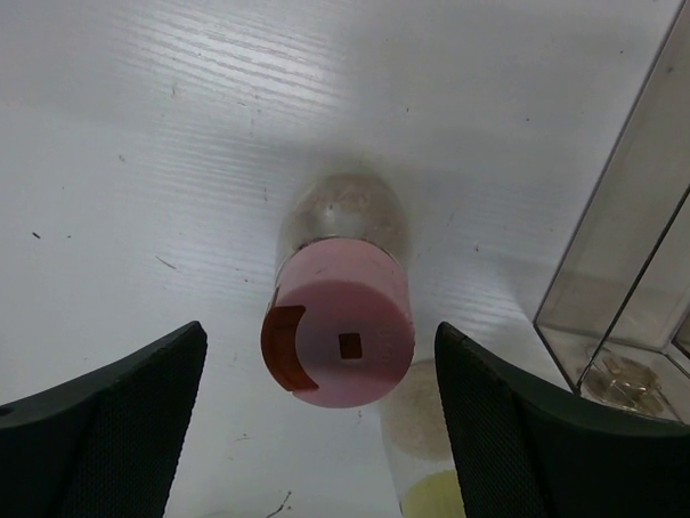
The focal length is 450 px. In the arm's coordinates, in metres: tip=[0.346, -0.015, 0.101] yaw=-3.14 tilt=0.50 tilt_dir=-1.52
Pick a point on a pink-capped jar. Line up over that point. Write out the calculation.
Pink-capped jar: pixel (337, 328)
Spot straight below the gripper: (317, 328)
Offset right in the image ~ 0.007 m
Offset up in the image ~ 0.008 m
Image right, in the arm's axes = (cos(yaw), sin(yaw)) = (cos(-3.14), sin(-3.14)) = (-1.000, -0.002)
Image up, in the arm's axes = (-sin(yaw), cos(yaw)) = (0.002, -1.000)
Move = offset right * image right + offset up * image up = 0.007 * (-1.000, -0.002) + 0.008 * (0.002, -1.000) = (-0.007, -0.008) m
New position = tip + move = (0.346, -0.015) + (-0.007, -0.008) = (0.339, -0.023) m
Length of the move = sqrt((-0.007)**2 + (-0.008)**2) = 0.011 m
Lined up already (within 0.02 m)? 0.011 < 0.02, so yes
